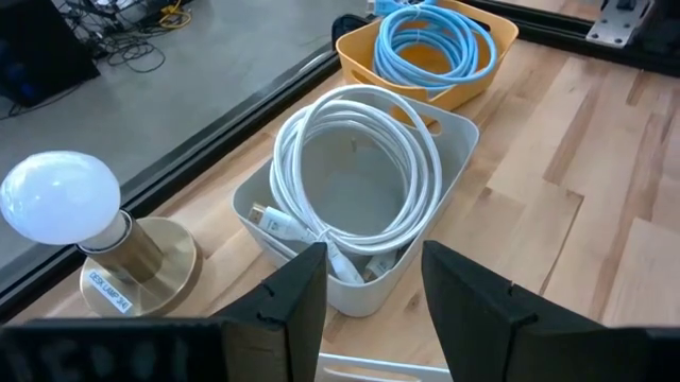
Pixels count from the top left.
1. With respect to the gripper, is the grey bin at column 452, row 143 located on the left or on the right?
right
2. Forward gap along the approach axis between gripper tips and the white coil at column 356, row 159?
about 29cm
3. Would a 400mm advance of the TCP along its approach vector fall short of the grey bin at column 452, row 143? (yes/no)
no
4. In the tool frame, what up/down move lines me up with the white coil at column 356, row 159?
down by 4cm
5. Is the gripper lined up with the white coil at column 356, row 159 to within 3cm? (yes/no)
no
